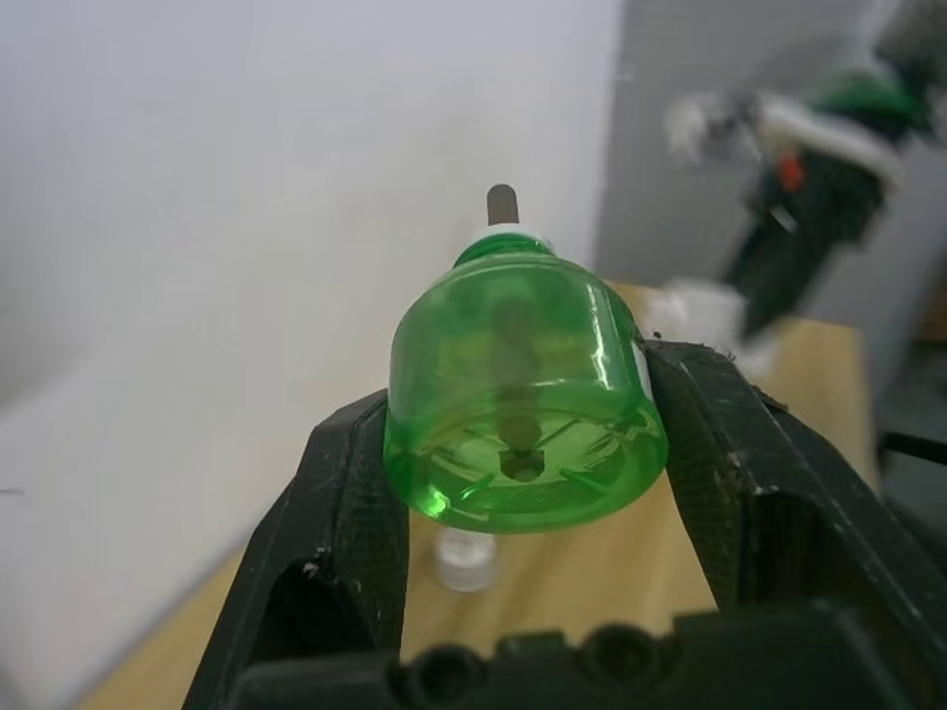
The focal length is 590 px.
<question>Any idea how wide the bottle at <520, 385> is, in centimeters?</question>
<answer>4 cm</answer>
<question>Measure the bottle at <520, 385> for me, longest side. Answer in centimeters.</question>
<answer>5 cm</answer>
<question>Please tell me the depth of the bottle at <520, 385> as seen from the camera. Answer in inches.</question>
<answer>3 in</answer>
